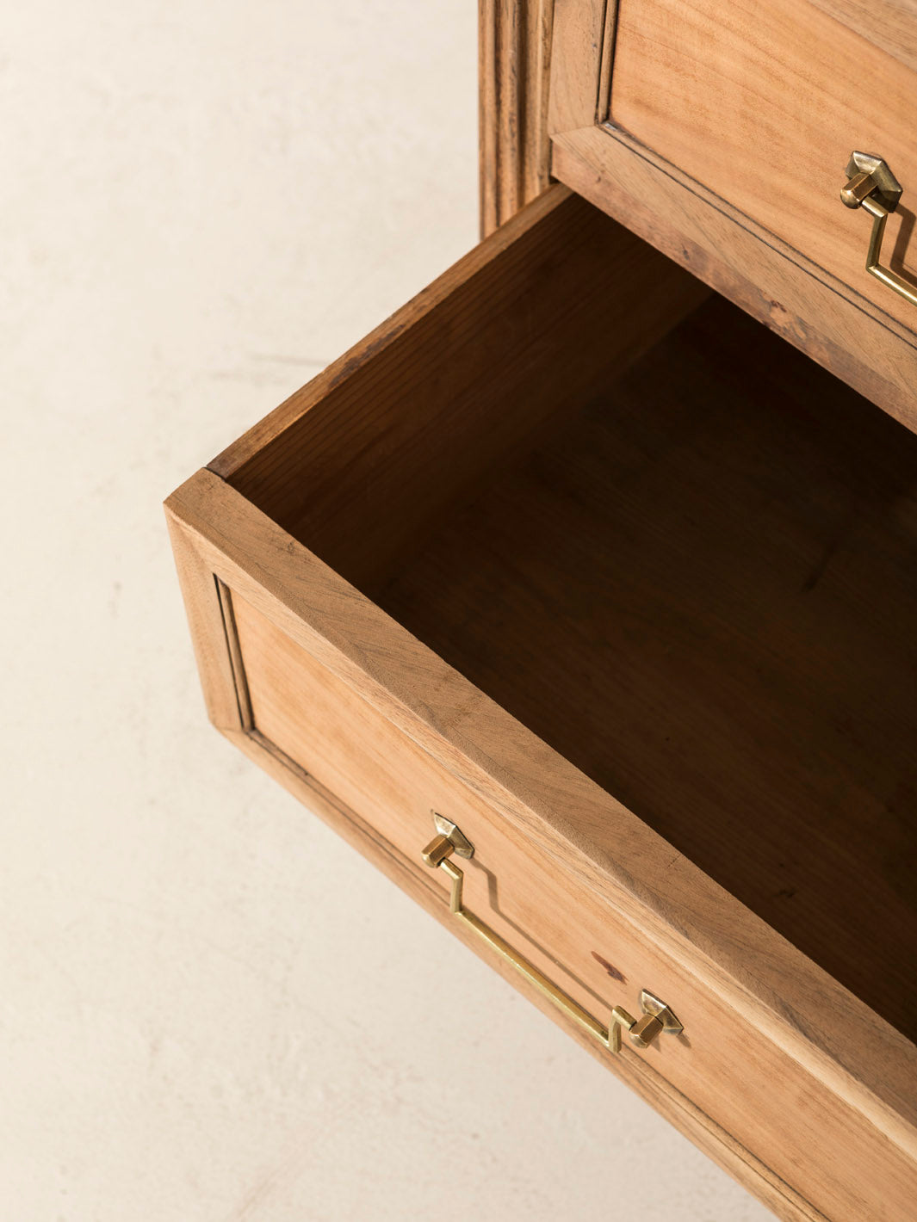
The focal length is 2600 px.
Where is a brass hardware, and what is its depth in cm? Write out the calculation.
Location: (529, 972)
Endpoints: (424, 849), (647, 1045)
Size in the image = √((647 − 424)² + (1045 − 849)²) = 297 px
Real size ≈ 10.5 cm
Distance = focal length × real size / size in the image = 2600 × 10.5 / 297 = 91.9 cm
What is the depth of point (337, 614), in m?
0.876
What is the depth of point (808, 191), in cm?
87.5
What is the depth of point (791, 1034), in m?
0.816
